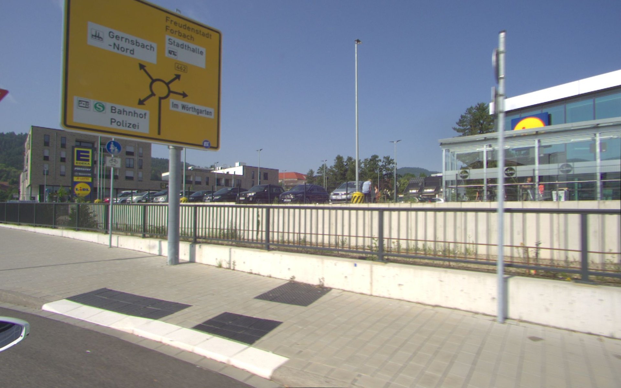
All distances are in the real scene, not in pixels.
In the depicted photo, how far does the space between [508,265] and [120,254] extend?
11.1m

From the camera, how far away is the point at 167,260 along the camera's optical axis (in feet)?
24.8

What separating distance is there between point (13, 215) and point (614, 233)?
86.5 ft

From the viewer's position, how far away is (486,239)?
39.0ft

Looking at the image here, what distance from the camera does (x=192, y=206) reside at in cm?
2228

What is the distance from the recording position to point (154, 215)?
24822mm

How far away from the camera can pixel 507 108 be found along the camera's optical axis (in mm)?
3802

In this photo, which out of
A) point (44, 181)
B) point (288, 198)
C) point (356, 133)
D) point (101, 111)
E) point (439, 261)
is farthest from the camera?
point (44, 181)

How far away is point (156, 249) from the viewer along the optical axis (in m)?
8.53

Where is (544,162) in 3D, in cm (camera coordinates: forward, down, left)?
(1138, -130, -837)

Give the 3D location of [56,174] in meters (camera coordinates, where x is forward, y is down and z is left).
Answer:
(71.30, -5.47, 57.12)

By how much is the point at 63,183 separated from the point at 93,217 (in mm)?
77685

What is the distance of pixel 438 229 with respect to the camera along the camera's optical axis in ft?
42.7

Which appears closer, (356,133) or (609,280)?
(609,280)

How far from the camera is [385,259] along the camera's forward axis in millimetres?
10371

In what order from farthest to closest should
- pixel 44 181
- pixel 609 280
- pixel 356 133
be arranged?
1. pixel 44 181
2. pixel 356 133
3. pixel 609 280

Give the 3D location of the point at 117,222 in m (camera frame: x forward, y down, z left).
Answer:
(10.07, 0.70, 6.14)

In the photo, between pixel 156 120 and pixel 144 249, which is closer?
pixel 156 120

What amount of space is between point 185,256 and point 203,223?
1434 centimetres

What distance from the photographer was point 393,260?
34.8 ft

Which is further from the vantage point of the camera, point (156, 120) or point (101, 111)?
point (156, 120)

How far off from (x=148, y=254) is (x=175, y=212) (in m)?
16.0

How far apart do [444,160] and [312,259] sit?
681cm
